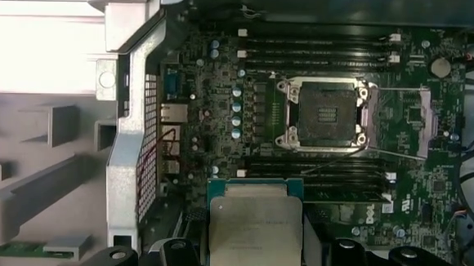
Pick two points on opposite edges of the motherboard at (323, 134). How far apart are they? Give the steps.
Actual size: about 30.6 cm
Opposite edges: (160, 121), (460, 145)
Size in pixels = sqrt((460 - 160)^2 + (145 - 121)^2) = 301 px
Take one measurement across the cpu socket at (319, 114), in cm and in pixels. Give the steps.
Actual size: about 8.2 cm
Opposite edges: (286, 114), (367, 115)
Size in pixels = sqrt((367 - 286)^2 + (115 - 114)^2) = 81 px
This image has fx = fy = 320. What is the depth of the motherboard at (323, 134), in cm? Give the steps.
Depth = focal length * actual size / size in pixels = 320 * 30.6 / 301 = 32.5 cm
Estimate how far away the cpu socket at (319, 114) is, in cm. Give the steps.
Depth = focal length * actual size / size in pixels = 320 * 8.2 / 81 = 32.4 cm
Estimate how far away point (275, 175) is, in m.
0.325
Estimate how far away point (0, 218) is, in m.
0.201
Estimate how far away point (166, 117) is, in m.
0.297
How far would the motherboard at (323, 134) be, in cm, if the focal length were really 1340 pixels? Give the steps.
Depth = focal length * actual size / size in pixels = 1340 * 30.6 / 301 = 136.2 cm
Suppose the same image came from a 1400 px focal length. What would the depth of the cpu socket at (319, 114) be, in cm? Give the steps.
Depth = focal length * actual size / size in pixels = 1400 * 8.2 / 81 = 141.7 cm
